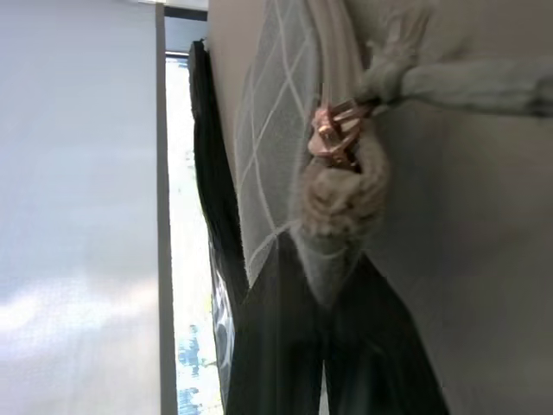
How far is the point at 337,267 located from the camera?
0.204ft

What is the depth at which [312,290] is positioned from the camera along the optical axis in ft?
0.207

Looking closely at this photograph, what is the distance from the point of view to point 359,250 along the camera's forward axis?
0.064 metres

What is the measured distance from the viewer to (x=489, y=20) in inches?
3.43

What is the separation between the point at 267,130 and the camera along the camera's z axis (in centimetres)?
12.8

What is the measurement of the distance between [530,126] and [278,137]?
0.230ft

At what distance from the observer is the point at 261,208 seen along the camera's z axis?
12.0cm

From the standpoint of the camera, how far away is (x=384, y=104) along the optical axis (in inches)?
2.98

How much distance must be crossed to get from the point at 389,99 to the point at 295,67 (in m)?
0.042

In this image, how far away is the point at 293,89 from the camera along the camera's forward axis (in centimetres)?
10.9

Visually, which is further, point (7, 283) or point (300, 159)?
point (7, 283)

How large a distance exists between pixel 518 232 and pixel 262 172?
0.080m

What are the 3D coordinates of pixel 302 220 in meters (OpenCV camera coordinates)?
(0.005, 0.002, 0.063)

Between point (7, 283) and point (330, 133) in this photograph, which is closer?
point (330, 133)

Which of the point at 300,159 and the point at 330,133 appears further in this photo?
the point at 300,159

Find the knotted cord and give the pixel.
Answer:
(339, 193)

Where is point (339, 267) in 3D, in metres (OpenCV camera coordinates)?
(0.011, 0.011, 0.062)
